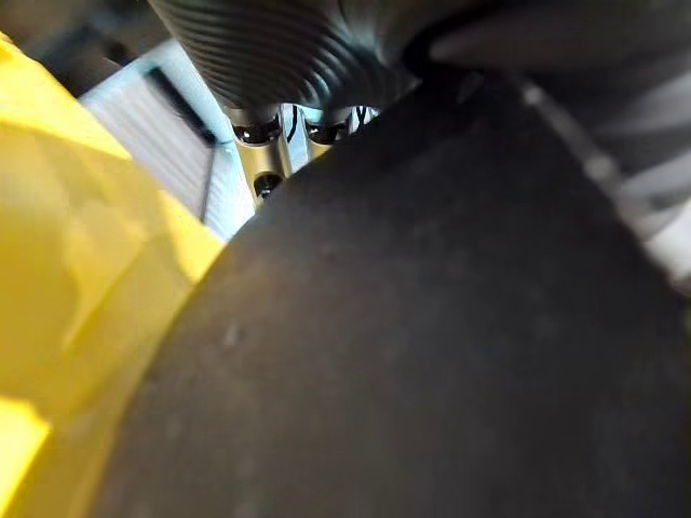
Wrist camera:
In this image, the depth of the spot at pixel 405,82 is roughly seven centimetres.
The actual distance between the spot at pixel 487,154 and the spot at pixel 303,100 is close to five centimetres.
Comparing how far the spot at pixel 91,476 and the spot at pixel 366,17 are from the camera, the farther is the spot at pixel 91,476.
